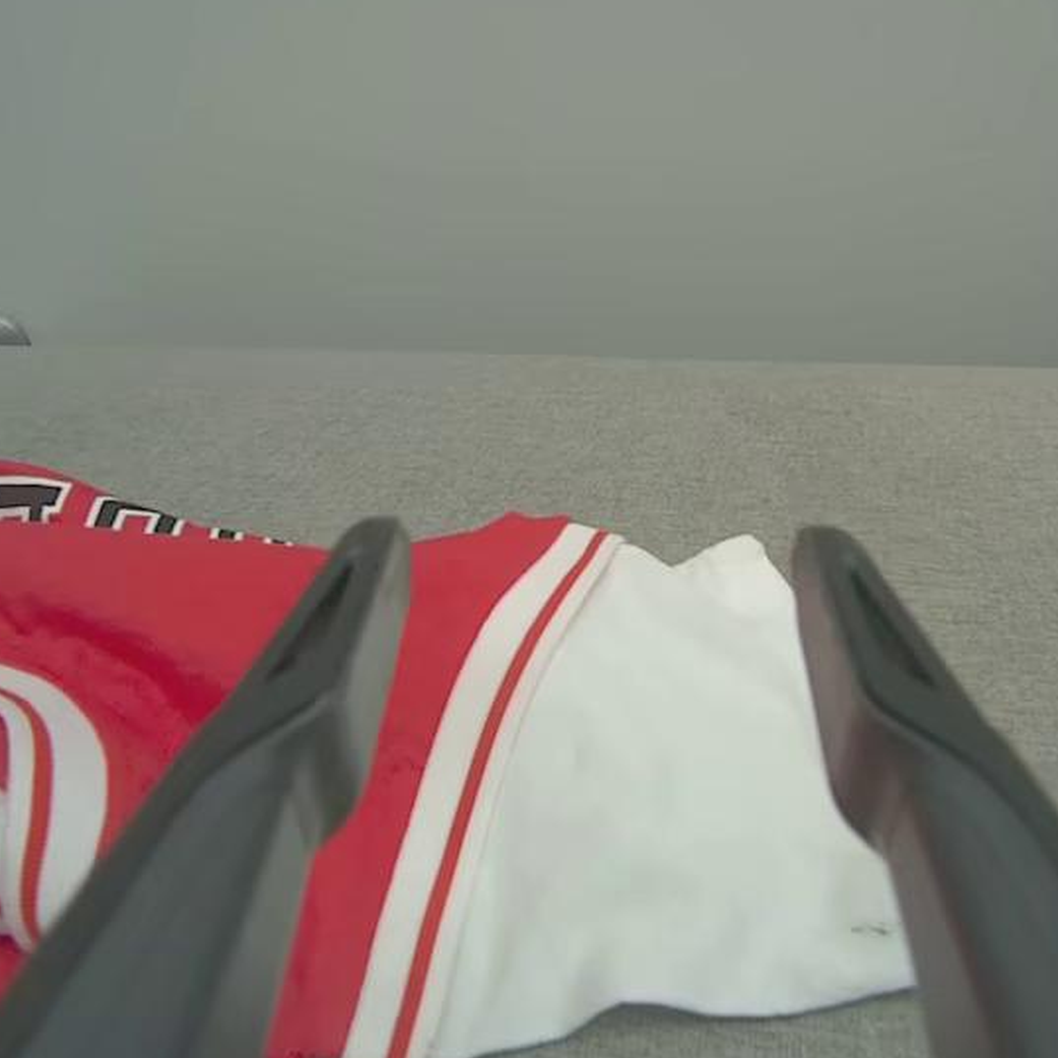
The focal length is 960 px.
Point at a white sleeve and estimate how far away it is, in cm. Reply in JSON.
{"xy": [676, 881], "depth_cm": 20.2}
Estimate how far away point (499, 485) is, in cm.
34.4
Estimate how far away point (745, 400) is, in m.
0.39
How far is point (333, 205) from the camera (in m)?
0.68
